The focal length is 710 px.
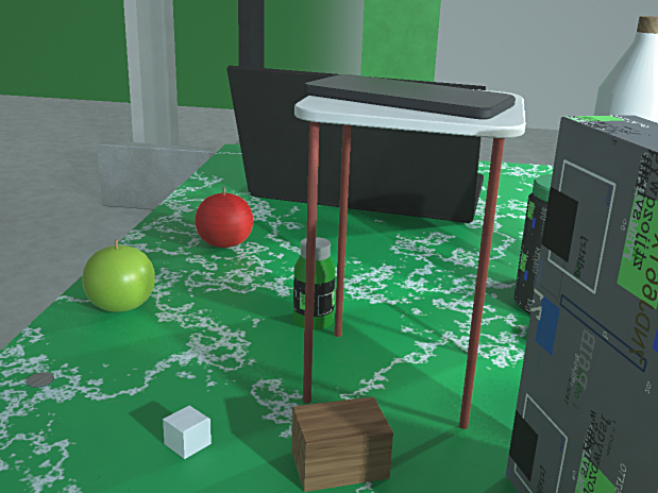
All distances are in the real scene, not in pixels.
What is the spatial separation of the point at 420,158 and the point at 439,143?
0.038 m

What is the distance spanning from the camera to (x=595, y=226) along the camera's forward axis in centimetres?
40.5

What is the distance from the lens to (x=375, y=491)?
51.4cm

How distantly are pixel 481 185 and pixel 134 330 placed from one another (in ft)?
2.226

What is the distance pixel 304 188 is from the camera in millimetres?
1088

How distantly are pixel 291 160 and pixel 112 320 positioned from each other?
414 millimetres

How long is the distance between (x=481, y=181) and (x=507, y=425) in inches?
26.82

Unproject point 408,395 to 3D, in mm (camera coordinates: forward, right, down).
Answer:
(627, 70, 131)

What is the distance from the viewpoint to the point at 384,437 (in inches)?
20.09

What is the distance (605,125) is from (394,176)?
2.042 ft

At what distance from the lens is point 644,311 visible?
37.0cm

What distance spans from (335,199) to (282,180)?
0.086 m

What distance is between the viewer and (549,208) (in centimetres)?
45.0

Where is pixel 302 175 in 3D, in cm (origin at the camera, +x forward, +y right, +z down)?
(107.2, -4.0, -10.6)

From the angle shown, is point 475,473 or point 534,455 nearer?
point 534,455

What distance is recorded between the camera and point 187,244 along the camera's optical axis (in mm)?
933

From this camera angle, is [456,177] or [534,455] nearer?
[534,455]

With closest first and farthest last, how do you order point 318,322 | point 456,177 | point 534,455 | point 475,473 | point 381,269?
point 534,455 < point 475,473 < point 318,322 < point 381,269 < point 456,177

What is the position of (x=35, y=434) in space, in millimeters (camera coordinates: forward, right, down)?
(563, -229, 146)

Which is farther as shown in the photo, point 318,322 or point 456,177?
point 456,177

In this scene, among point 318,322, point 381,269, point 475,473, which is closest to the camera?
point 475,473

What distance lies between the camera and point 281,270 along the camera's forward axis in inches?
34.17

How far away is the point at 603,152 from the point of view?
0.394m
